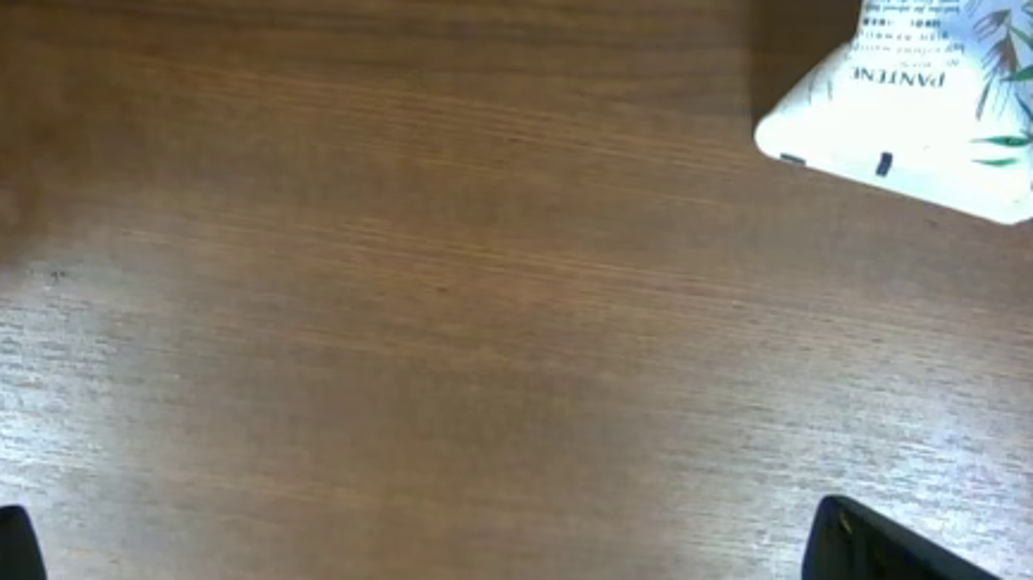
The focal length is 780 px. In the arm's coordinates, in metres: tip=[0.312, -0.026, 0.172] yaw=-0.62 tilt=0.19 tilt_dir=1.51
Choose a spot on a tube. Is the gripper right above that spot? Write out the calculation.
Tube: at (907, 115)
Where the gripper would land: (479, 215)
Gap right in the picture ≈ 0.114 m
Gap up in the picture ≈ 0.041 m
Picture right, in the arm's axes = (cos(yaw), sin(yaw)) = (cos(-0.62), sin(-0.62)) = (0.814, -0.581)
Picture up, in the arm's axes = (-sin(yaw), cos(yaw)) = (0.581, 0.814)
Move = gap right × picture right + gap up × picture up = 0.114 × (0.814, -0.581) + 0.041 × (0.581, 0.814) = (0.117, -0.033) m
Target = tip + move = (0.312, -0.026) + (0.117, -0.033) = (0.429, -0.059) m
Distance to move = √(0.117² + (-0.033)²) = 0.122 m
Lined up (within 0.02 m)? 0.122 ≥ 0.02, so no
